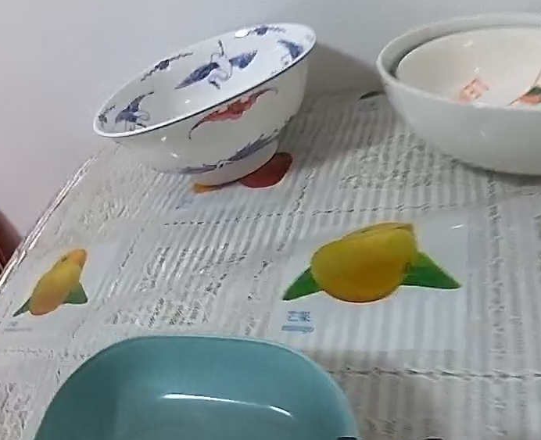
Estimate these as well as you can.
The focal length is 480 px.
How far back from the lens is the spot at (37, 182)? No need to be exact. ~636 mm.
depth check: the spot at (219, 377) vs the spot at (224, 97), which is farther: The spot at (224, 97).
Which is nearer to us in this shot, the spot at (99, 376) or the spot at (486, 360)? The spot at (486, 360).
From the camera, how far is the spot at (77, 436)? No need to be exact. ~200 mm.
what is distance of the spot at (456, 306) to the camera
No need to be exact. ~214 mm.
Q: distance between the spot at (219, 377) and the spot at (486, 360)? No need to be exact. ~118 mm.
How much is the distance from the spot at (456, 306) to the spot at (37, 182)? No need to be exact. ~608 mm.
